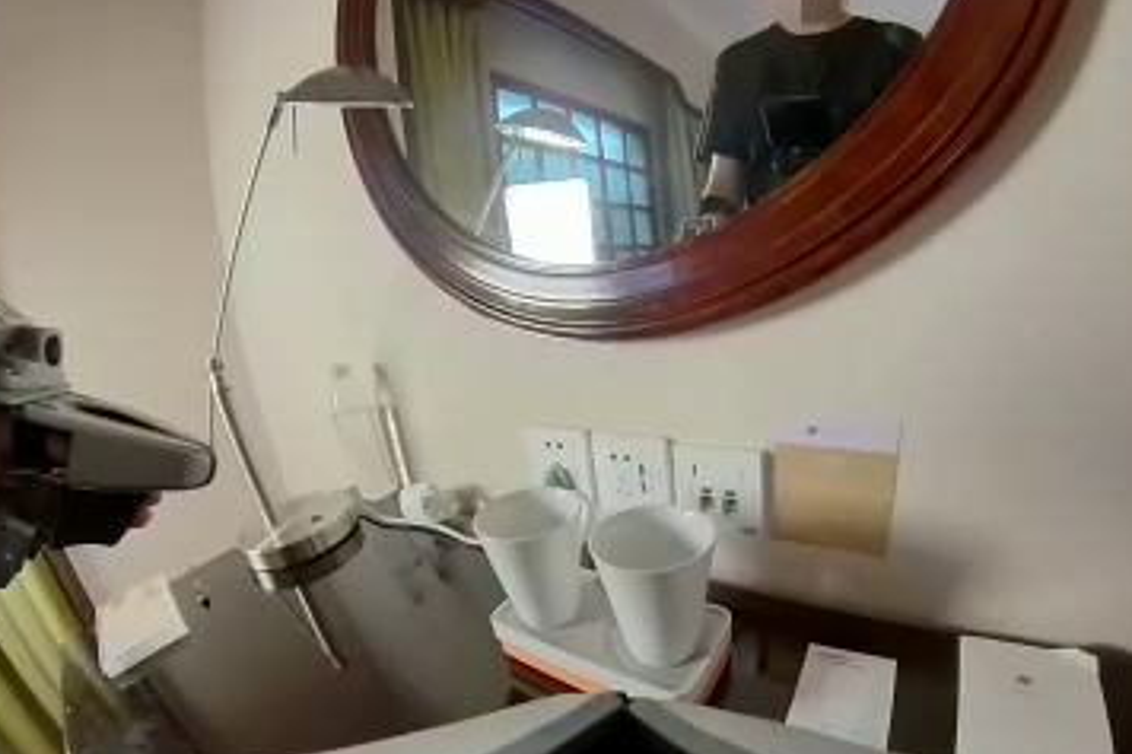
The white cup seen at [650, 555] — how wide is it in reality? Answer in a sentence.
The white cup seen at [650, 555] has a width of 6.1cm.
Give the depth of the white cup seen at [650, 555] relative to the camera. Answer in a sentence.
The white cup seen at [650, 555] is at a depth of 34.4cm.
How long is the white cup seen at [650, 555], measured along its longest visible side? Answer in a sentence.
At full length, the white cup seen at [650, 555] measures close to 11.0cm.
